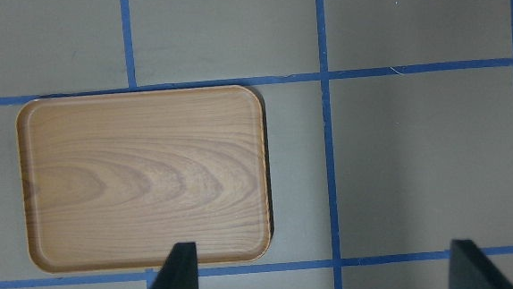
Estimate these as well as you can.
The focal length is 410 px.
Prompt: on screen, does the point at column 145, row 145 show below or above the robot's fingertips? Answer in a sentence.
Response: In the photo, the point at column 145, row 145 is above the robot's fingertips.

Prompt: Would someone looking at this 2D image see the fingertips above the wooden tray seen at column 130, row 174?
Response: No.

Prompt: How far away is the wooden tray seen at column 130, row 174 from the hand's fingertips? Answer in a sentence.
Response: From the fingertips, the distance to the wooden tray seen at column 130, row 174 comes to 429 millimeters.

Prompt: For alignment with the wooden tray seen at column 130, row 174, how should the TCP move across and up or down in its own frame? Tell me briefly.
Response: Go 218 millimeters to the left and 76 millimeters down.

